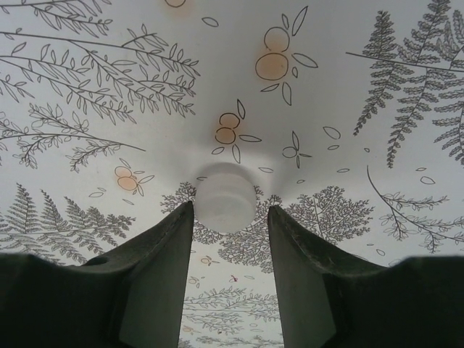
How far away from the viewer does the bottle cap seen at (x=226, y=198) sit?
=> 15 centimetres from the camera.
